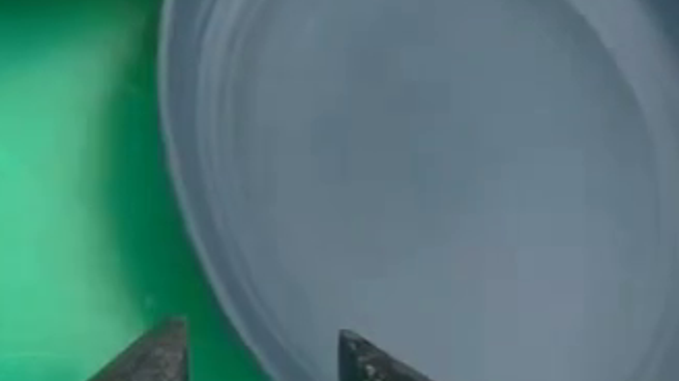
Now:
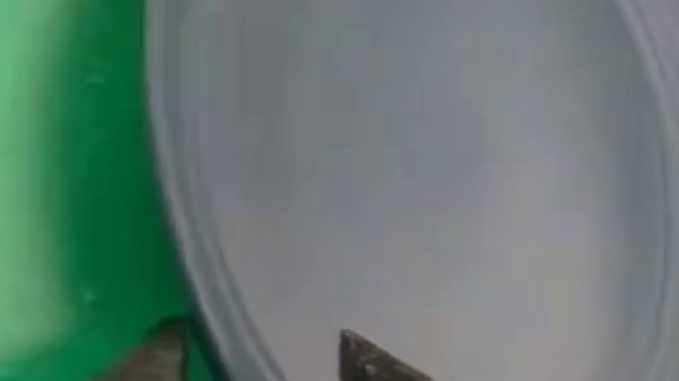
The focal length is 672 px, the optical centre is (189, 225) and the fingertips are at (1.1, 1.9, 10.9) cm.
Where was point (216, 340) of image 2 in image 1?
[244, 339]
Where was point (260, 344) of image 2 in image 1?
[290, 342]
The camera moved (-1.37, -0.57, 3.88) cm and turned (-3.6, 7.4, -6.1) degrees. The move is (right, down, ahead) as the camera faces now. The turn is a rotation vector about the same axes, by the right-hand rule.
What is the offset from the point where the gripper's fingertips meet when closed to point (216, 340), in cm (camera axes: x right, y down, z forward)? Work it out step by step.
Same point in image 1: (244, 339)
Lens distortion: small
Without the rotation = (244, 339) rotated by (3.6, -7.4, 6.1) degrees = (147, 296)
Disparity in x = 147 - 216 = -69 px
Pixels from centre = 147 - 189 = -42 px
Depth = (focal length * move right - pixels from centre * move ahead) / disparity = (672 * (-1.37) - (-42) * 3.88) / (-69) = (-920.64 - (-162.96)) / (-69) = -757.68 / (-69) = 11.0 cm
Right of the camera = (x - centre x) * depth / focal length = (216 - 189) * 11.0 / 672 = 0.4 cm
Down from the camera = (y - centre y) * depth / focal length = (340 - 225) * 11.0 / 672 = 1.9 cm
Offset = (right, down, depth) - fingertips = (0.4, 1.9, 11.0) - (1.1, 1.9, 10.9) = (-0.7, 0.0, 0.1) cm
Is that point where the fingertips would close? yes
